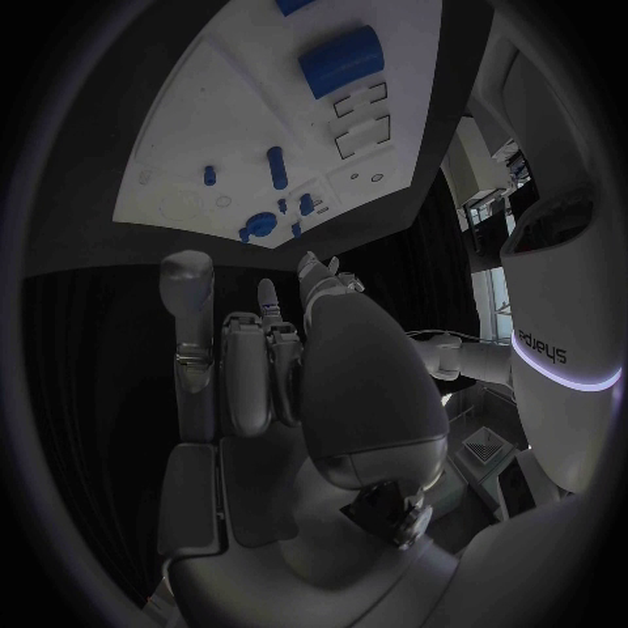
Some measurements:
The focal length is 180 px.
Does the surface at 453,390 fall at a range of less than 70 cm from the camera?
no
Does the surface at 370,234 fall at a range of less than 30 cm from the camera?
no
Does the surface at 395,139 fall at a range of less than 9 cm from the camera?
no
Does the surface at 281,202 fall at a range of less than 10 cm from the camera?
no
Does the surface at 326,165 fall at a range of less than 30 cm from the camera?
yes
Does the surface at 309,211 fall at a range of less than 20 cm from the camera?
no
